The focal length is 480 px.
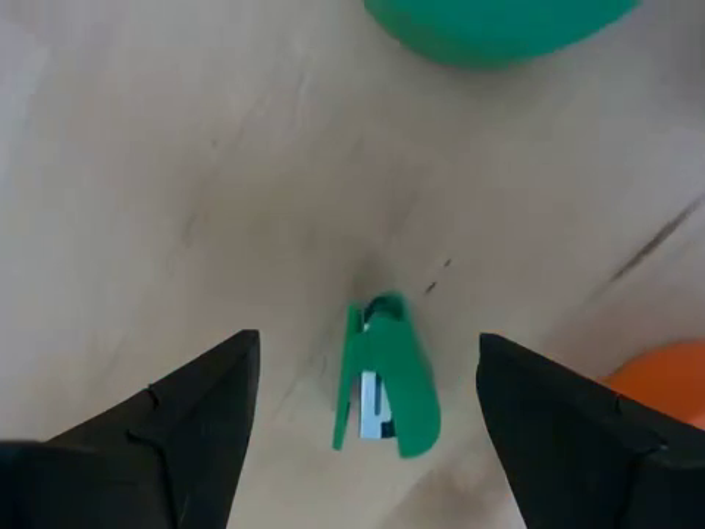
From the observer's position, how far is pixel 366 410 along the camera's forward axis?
0.395 ft

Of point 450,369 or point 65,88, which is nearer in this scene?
point 65,88

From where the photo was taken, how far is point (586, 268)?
4.71 inches

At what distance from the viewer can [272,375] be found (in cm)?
13.0

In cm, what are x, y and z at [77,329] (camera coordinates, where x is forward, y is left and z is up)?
(12.6, 7.6, -1.8)

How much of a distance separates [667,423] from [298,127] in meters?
0.088

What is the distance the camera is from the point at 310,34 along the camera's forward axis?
103 mm

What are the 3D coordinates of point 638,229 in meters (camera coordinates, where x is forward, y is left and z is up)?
(0.116, -0.067, 0.008)

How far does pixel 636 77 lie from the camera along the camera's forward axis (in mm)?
106

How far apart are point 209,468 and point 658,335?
0.114m

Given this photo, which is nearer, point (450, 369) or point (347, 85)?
point (347, 85)

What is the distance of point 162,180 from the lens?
0.371 ft

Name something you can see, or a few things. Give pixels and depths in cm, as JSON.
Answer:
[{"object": "green tape", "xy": [492, 22], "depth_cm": 8.2}, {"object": "small green stapler", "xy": [384, 397], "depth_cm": 11.8}]

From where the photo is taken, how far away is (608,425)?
0.067m

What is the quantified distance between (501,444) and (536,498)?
1.4 cm

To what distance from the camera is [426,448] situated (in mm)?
118
